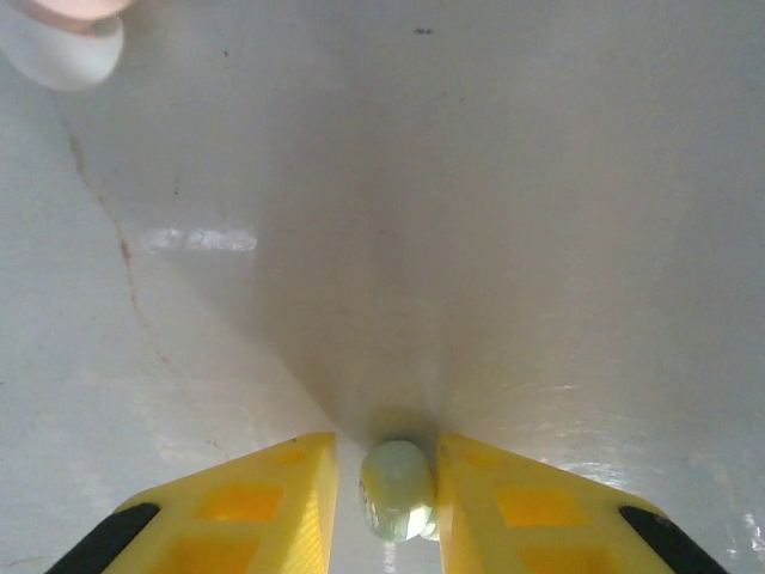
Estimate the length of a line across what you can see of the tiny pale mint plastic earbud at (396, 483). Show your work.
True span ≈ 2.0 cm
Opposite edges: (393, 441), (402, 541)
Apparent span = √((402 − 393)² + (541 − 441)²) = 100 px
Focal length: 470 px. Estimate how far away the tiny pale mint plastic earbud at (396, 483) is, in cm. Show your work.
Distance from the camera = focal length × true span ÷ apparent span = 470 × 2.0 ÷ 100 = 9.4 cm
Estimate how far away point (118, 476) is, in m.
0.110
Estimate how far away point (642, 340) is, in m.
0.076
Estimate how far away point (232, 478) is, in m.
0.071
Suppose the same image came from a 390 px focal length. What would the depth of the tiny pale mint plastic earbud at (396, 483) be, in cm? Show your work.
Distance from the camera = focal length × true span ÷ apparent span = 390 × 2.0 ÷ 100 = 7.8 cm
